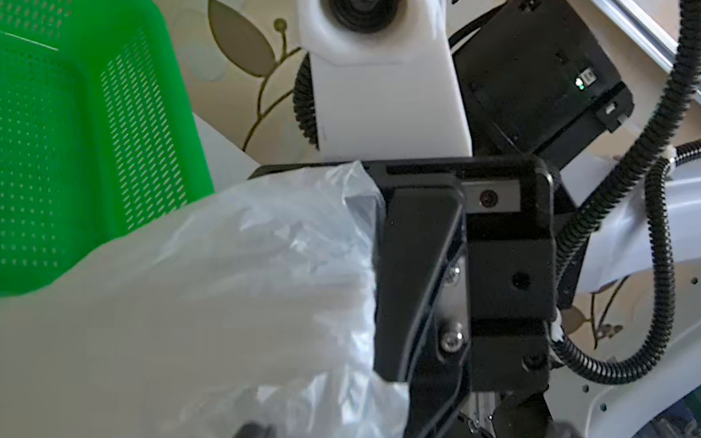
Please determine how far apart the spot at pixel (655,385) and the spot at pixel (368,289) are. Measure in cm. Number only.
37.3
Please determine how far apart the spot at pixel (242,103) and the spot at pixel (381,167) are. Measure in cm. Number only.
60.1
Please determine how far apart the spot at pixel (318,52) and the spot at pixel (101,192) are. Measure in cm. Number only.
40.5
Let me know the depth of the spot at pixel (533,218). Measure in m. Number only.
0.194
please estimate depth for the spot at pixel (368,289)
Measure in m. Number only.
0.144
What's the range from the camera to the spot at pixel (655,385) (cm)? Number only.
42.4
